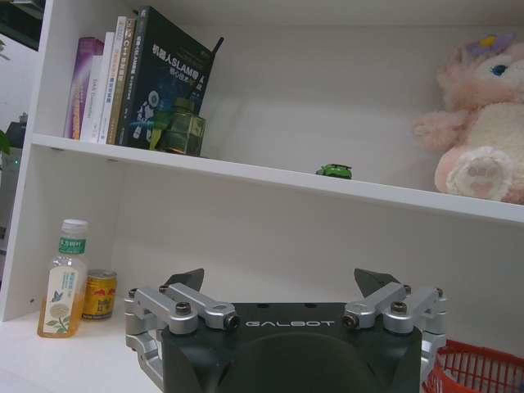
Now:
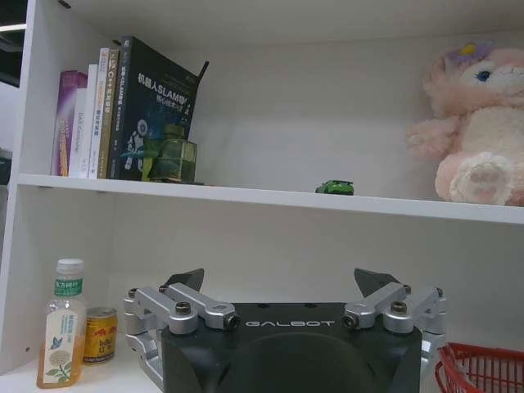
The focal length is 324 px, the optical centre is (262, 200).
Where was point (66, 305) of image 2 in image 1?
[69, 263]
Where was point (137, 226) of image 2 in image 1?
[144, 196]
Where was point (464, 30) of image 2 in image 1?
[488, 22]
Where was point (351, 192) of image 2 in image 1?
[349, 177]
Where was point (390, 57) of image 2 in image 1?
[408, 46]
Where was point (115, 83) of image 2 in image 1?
[129, 53]
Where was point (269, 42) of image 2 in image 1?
[287, 23]
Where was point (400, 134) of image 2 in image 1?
[410, 126]
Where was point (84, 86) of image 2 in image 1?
[100, 53]
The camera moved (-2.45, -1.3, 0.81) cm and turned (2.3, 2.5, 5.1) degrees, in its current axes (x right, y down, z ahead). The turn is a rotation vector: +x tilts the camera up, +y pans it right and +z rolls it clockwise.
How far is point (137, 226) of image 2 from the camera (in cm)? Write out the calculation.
In image 1: (144, 196)
Lens distortion: small
Corrected for the turn = (144, 196) rotated by (-2.3, -2.5, -5.1) degrees = (128, 220)
Parallax in x = 128 - 137 = -9 px, too small to triangulate
Depth ≈ 75.6 cm
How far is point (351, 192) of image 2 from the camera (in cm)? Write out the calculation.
In image 1: (349, 177)
Lens distortion: small
Corrected for the turn = (349, 177) rotated by (-2.3, -2.5, -5.1) degrees = (332, 183)
Parallax in x = 332 - 351 = -19 px
Pixels from centre = 332 - 262 = 70 px
Depth = (focal length * move right - pixels from centre * move ahead) / parallax = (324 * (-2.45) - 70 * 0.81) / (-19) = (-793.8 - 56.7) / (-19) = -850.5 / (-19) = 44.8 cm
